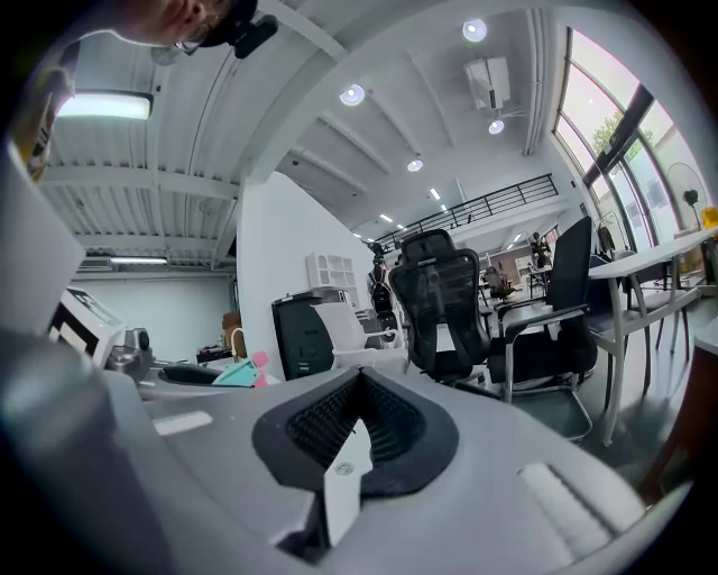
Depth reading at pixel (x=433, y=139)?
3.94 meters

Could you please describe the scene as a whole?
This is a fisheye view of a spacious, white-walled interior with ceiling lights, an upper level with a dark railing, and tall windows on the right. Dark mesh chairs and a white table stand beyond a grey surface in the foreground, where black textured gripper parts hold a white piece. Part of a person wearing dark headgear is visible at the upper left.

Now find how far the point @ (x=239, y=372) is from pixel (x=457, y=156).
6.52 meters

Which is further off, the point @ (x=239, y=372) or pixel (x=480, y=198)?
pixel (x=480, y=198)

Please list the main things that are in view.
Office chairs, a white table, ceiling lights, windows, a railing, a fan, part of a person and a gripper holding a white piece.

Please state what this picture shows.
The picture shows a wide-angle view from a gripper in a bright indoor workspace with office chairs, a white table and a high white ceiling.

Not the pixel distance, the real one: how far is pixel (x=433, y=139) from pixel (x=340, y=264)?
4.78 meters

